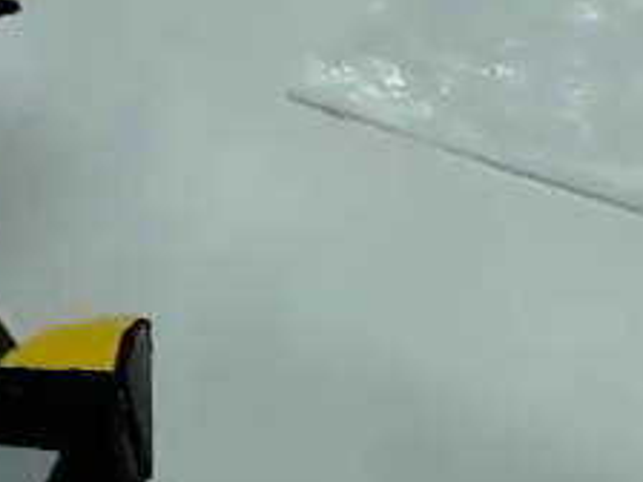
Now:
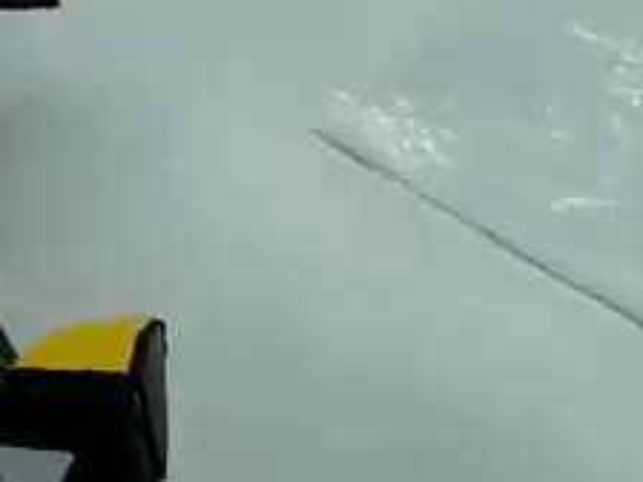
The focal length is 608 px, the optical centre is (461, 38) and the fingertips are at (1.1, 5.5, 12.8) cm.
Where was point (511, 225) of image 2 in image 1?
[490, 145]
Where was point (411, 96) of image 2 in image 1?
[377, 50]
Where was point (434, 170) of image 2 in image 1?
[408, 110]
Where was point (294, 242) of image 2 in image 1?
[283, 196]
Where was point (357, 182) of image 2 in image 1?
[332, 132]
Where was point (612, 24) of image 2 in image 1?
out of view
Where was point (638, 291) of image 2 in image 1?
[623, 181]
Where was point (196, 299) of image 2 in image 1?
[186, 270]
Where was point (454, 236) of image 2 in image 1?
[436, 162]
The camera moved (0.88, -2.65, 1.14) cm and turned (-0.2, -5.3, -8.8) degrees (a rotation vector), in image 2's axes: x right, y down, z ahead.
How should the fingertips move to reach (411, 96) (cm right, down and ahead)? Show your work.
In image 1: (377, 50)
Lens distortion: small
Without the rotation = (377, 50) rotated by (0.2, 5.3, 8.8) degrees = (433, 39)
Disparity in y = 39 - 96 = -57 px
Pixels from centre = 39 - 38 = 1 px
Depth = (focal length * move down - pixels from centre * move ahead) / disparity = (608 * (-2.65) - 1 * 1.14) / (-57) = (-1611.2 - 1.14) / (-57) = -1612.34 / (-57) = 28.3 cm
Right of the camera = (x - centre x) * depth / focal length = (411 - 461) * 28.3 / 608 = -2.3 cm
Down from the camera = (y - centre y) * depth / focal length = (96 - 38) * 28.3 / 608 = 2.7 cm
Offset = (right, down, depth) - fingertips = (-2.3, 2.7, 28.3) - (1.1, 5.5, 12.8) = (-3.4, -2.8, 15.5) cm
Between the fingers? no
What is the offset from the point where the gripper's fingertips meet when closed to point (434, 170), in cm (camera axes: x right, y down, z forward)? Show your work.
In image 1: (408, 110)
Lens distortion: small
Without the rotation = (408, 110) rotated by (0.2, 5.3, 8.8) degrees = (454, 103)
Disparity in y = 103 - 170 = -67 px
Pixels from centre = 103 - 38 = 65 px
Depth = (focal length * move down - pixels from centre * move ahead) / disparity = (608 * (-2.65) - 65 * 1.14) / (-67) = (-1611.2 - 74.1) / (-67) = -1685.3 / (-67) = 25.2 cm
Right of the camera ~ -1.1 cm
Down from the camera ~ 5.6 cm
Offset = (right, down, depth) - fingertips = (-1.1, 5.6, 25.2) - (1.1, 5.5, 12.8) = (-2.2, 0.1, 12.4) cm
Between the fingers? no
